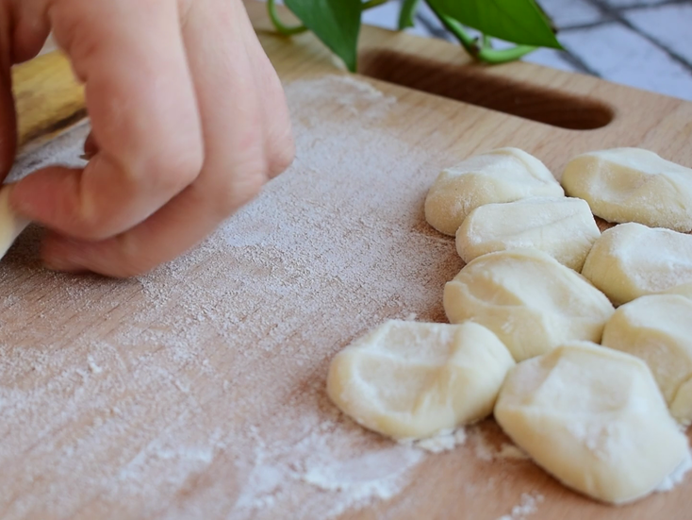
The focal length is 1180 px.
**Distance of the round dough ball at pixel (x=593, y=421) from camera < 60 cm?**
Yes.

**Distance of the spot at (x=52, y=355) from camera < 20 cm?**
No.

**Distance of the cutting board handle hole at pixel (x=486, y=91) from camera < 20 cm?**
No.

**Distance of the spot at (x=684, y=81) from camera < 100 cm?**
Yes.

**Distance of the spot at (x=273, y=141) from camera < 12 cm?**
No.

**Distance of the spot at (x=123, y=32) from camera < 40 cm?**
Yes.

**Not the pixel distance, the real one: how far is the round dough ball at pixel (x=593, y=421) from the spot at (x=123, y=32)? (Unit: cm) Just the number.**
11.9

